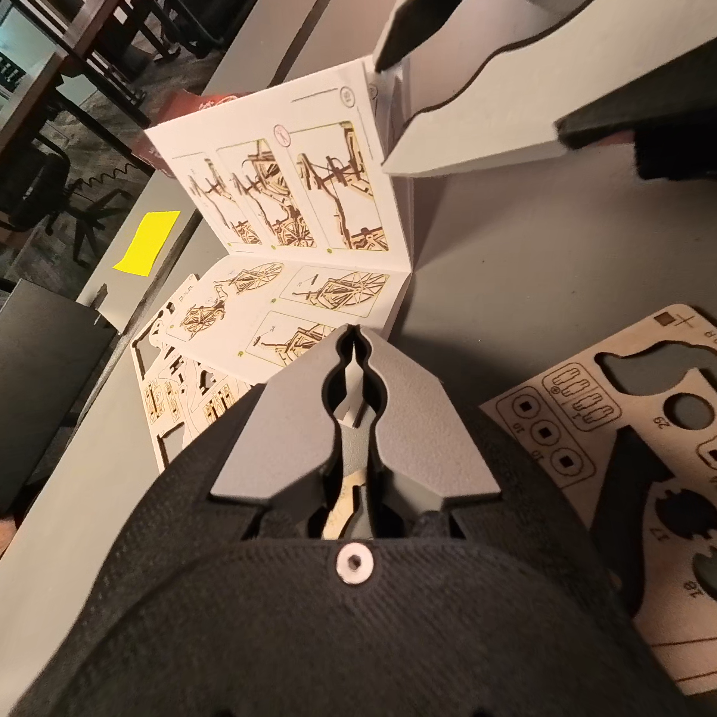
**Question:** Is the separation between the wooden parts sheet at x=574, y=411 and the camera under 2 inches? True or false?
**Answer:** false

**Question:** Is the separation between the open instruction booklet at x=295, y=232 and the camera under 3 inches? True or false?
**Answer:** false

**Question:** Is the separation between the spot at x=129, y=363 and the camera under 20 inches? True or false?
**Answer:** true

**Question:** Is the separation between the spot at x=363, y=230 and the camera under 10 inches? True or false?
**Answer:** true

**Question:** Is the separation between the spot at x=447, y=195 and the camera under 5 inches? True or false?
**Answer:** false

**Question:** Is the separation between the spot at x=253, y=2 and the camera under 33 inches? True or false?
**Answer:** false

